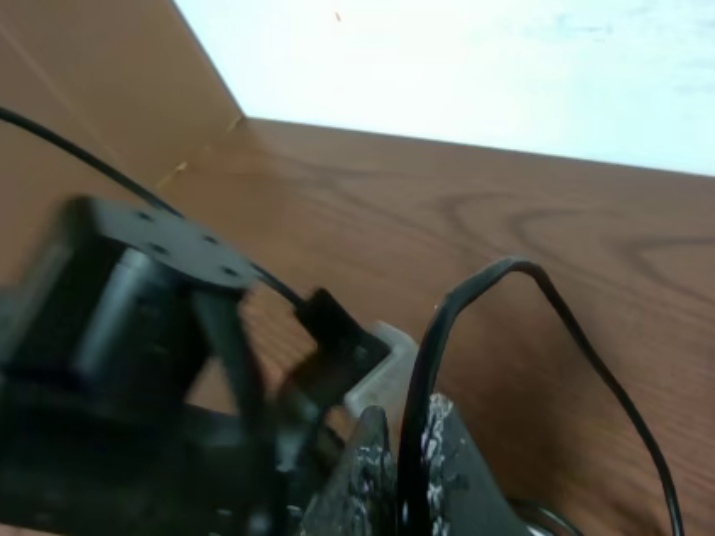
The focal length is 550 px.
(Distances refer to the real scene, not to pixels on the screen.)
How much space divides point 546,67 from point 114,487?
0.47 m

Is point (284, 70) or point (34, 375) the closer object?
point (34, 375)

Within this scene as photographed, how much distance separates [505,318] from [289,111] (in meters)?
0.53

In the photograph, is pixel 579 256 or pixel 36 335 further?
pixel 579 256

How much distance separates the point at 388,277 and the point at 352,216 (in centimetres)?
12.1

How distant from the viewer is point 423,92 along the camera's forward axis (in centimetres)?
62.4

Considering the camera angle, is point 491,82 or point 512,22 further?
point 491,82

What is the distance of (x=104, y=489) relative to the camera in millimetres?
198

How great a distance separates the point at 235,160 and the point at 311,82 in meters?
0.19

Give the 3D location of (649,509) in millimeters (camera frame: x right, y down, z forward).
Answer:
(175, 145, 319)

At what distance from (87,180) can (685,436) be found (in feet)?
2.66

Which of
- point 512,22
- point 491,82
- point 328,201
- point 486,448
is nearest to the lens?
point 486,448

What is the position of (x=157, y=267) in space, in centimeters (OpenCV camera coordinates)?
(-6.3, 0.0, 17.9)

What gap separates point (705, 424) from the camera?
1.103 feet

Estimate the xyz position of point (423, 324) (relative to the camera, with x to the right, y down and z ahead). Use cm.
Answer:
(5.9, 5.0, 48.6)

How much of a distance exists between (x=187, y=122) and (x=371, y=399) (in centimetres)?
77.6

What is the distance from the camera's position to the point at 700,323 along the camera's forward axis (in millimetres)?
382

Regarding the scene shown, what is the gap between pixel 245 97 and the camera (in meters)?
0.91

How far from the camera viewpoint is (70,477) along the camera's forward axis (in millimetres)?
194

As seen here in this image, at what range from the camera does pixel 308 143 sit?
0.80 meters

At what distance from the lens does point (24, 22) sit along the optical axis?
72.9cm

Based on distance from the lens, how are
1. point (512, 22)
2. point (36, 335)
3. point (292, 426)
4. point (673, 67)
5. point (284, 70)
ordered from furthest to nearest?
point (284, 70) → point (512, 22) → point (673, 67) → point (292, 426) → point (36, 335)

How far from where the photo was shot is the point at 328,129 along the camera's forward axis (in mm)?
808
